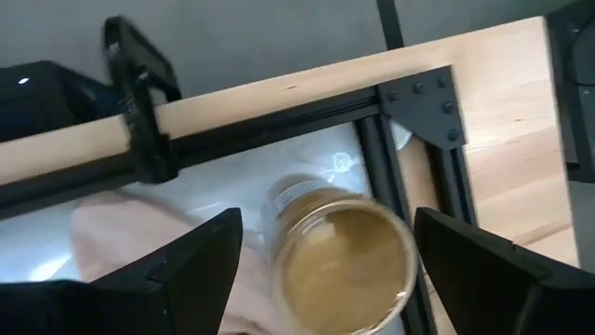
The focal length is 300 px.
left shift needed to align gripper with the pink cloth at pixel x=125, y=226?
yes
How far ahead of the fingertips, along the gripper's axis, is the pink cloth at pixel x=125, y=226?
about 6.6 centimeters
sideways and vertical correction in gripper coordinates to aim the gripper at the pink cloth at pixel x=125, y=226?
left: 12.2 centimeters; down: 4.4 centimeters
